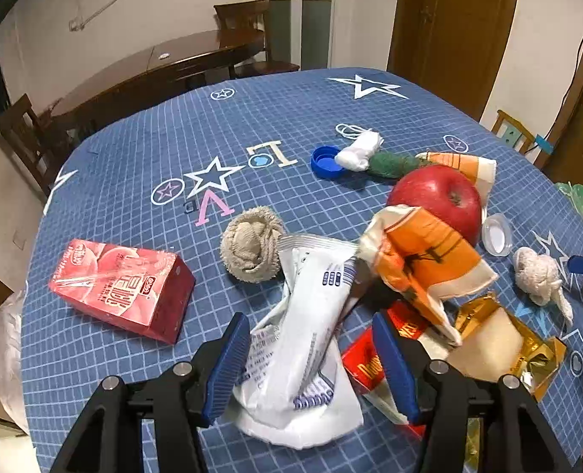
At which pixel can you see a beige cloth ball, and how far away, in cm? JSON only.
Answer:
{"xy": [252, 246], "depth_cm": 15.1}

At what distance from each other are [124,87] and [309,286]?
94.1 cm

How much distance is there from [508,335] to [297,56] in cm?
252.0

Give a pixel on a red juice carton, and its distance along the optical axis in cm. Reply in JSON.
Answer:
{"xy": [123, 289], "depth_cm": 14.1}

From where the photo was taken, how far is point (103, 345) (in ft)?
0.486

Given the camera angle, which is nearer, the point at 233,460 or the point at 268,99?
the point at 233,460

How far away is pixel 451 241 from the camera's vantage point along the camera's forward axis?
0.366ft

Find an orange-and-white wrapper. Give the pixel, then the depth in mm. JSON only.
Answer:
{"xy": [428, 263], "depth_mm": 120}

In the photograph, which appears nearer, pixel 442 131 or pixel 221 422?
pixel 221 422

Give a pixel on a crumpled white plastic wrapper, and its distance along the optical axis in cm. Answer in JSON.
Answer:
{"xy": [305, 335], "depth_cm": 10.7}

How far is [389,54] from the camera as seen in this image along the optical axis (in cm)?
160.7

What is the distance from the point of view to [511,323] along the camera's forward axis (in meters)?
0.107

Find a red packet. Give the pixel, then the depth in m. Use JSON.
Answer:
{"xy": [362, 367], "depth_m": 0.121}

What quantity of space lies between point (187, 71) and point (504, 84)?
157.7 centimetres

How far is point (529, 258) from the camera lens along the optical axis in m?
0.143

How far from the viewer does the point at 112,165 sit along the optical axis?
0.292 metres

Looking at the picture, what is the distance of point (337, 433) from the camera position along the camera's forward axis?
3.38 inches

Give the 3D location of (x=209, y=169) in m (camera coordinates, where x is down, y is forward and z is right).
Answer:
(-0.073, 0.264, -0.087)

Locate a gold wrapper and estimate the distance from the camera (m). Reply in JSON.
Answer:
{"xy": [509, 348], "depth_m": 0.094}

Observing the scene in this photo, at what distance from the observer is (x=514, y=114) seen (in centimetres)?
94.2

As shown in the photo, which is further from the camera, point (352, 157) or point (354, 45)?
point (354, 45)

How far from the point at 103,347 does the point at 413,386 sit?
20.4cm

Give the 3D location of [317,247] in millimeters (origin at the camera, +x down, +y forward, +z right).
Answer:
(6, 140, 14)
